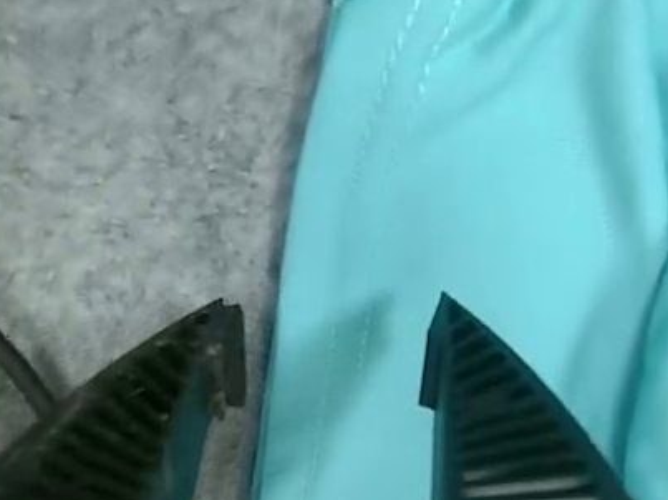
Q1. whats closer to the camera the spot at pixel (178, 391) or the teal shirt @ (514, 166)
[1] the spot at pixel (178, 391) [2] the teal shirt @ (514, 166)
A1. 1

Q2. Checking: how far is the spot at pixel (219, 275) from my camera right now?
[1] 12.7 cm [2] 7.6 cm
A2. 1

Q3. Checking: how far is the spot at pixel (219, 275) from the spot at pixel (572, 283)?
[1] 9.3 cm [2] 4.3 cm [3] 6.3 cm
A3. 3

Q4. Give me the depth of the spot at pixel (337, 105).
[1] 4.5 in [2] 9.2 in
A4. 1

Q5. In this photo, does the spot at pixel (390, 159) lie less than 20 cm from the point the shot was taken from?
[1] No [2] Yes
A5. 2

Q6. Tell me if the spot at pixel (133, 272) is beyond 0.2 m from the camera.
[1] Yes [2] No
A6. 2

